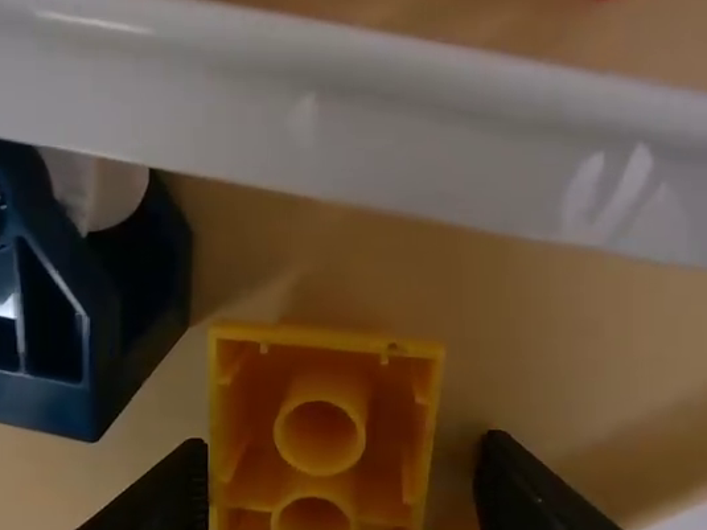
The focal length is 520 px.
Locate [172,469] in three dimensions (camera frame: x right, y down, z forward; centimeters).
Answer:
(-2.7, 3.1, 7.6)

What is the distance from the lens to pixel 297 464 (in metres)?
0.074

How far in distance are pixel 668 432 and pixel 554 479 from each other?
33mm

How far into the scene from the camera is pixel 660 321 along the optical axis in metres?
0.086

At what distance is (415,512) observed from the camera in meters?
0.078

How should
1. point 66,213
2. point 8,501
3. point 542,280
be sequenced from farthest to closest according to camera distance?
point 8,501, point 542,280, point 66,213

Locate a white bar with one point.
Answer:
[438,140]

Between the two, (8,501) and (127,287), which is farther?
(8,501)

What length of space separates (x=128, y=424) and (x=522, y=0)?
101mm

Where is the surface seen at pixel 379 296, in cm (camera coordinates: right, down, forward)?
(0.5, 0.6, 9.0)

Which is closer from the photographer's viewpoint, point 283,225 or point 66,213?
point 66,213

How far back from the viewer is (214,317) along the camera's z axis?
0.093 meters

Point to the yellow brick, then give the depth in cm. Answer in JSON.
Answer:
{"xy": [316, 468], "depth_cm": 7.4}

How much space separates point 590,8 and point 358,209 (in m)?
0.045

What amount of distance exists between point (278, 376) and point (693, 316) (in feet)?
0.225

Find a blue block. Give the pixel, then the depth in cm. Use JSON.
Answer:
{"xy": [135, 339], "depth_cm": 7.5}

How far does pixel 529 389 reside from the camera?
91mm

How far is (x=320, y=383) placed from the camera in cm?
7.6

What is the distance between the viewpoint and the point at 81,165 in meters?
0.064

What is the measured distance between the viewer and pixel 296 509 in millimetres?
81
